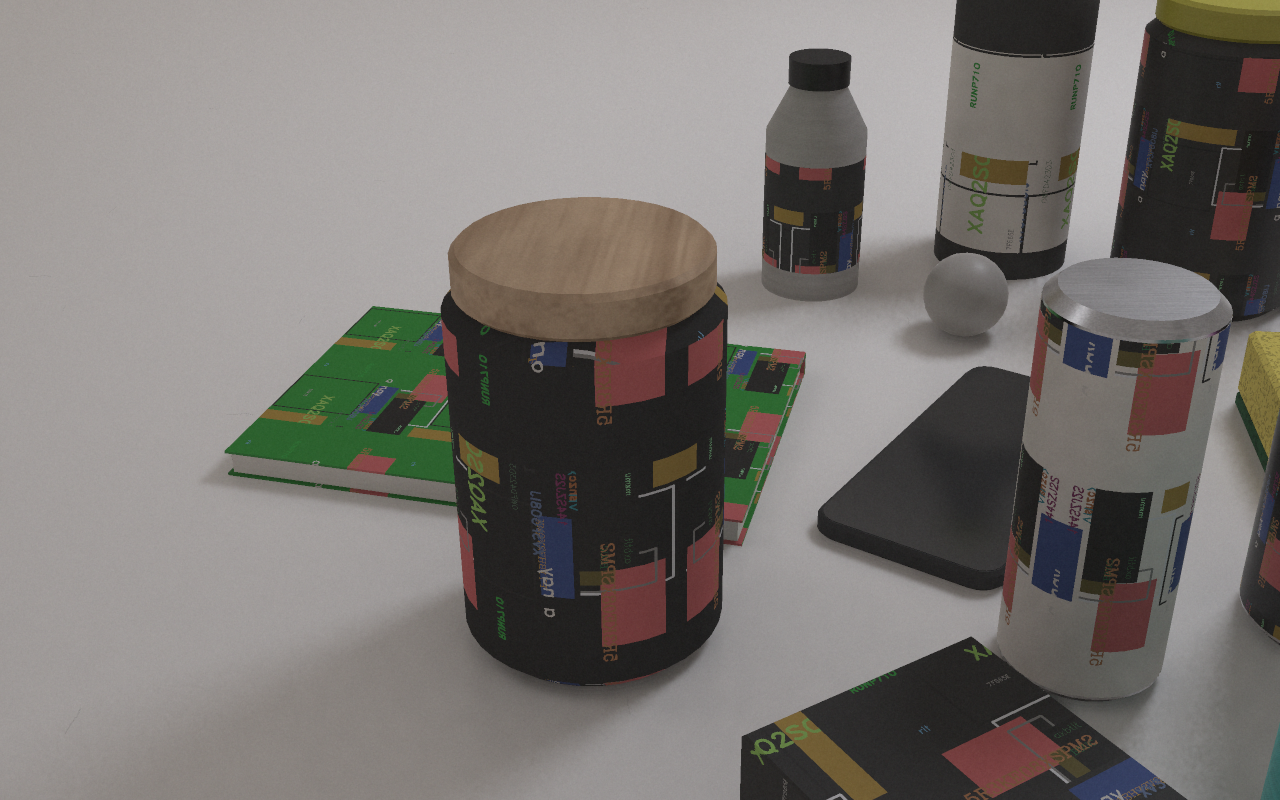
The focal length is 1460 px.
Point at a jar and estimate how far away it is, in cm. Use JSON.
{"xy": [588, 435], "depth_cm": 42.2}
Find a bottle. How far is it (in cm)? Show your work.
Pixel: (814, 182)
Edge pixels: (809, 300), (820, 48)
Apparent span = √((820 - 809)² + (300 - 48)²) = 252 px
True span ≈ 12.4 cm
Distance from the camera = focal length · true span / apparent span = 1460 · 12.4 / 252 = 71.8 cm
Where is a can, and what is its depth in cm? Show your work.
Pixel: (1109, 473)
Edge pixels: (1019, 461), (1196, 496)
Apparent span = √((1196 - 1019)² + (496 - 461)²) = 180 px
True span ≈ 5.2 cm
Distance from the camera = focal length · true span / apparent span = 1460 · 5.2 / 180 = 42.2 cm
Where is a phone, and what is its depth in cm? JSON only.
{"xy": [942, 485], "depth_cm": 56.5}
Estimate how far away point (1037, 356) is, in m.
0.430
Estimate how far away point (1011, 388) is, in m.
0.635
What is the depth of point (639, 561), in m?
0.447
